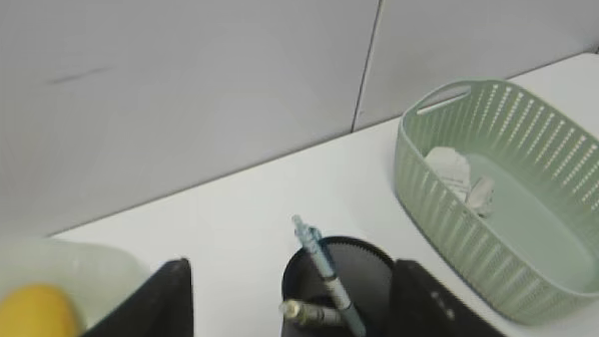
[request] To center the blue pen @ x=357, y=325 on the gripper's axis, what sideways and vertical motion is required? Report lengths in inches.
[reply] Right 1.8in, down 5.1in
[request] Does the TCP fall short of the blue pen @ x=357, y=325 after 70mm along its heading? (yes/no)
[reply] Yes
